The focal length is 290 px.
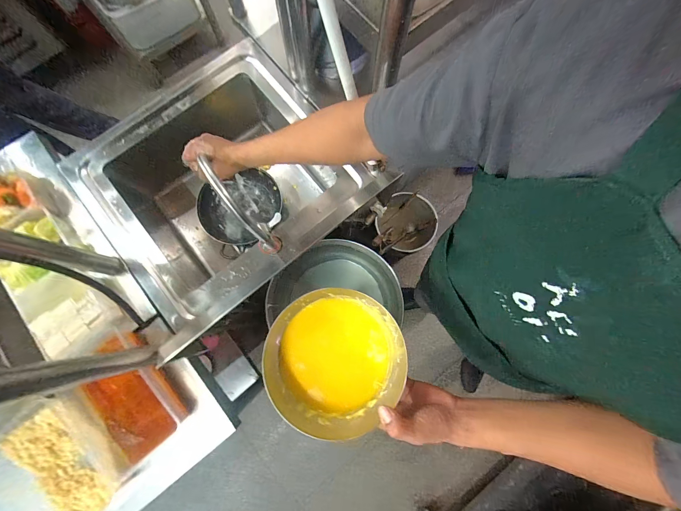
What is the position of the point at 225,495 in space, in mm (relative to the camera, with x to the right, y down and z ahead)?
(-531, 1109, 1349)

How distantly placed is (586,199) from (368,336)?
0.317 meters

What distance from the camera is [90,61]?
1.438 metres

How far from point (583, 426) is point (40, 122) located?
1985 mm

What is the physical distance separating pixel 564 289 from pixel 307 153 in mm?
386

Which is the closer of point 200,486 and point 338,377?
point 338,377

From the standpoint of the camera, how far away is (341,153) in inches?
18.24

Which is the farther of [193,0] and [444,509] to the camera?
[193,0]

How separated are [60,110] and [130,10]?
564 millimetres

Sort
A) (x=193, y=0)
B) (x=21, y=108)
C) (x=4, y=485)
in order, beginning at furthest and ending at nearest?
(x=193, y=0) → (x=21, y=108) → (x=4, y=485)

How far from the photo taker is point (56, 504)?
1.881 feet

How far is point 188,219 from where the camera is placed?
94.6 centimetres

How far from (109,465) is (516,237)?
0.815 meters

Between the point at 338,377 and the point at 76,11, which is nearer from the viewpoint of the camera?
the point at 338,377

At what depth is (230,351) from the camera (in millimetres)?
1014

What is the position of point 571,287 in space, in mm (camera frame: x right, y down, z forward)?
(193, 27, 244)

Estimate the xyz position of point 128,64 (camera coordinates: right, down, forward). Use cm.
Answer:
(-109.1, -98.4, 150.1)

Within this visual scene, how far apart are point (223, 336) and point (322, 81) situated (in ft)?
2.812

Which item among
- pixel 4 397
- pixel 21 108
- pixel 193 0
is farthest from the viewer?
pixel 193 0

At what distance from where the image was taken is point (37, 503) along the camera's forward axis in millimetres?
571

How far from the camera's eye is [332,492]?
137.5 centimetres

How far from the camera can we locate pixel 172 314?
67.8 centimetres

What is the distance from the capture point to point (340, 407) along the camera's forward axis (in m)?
0.423
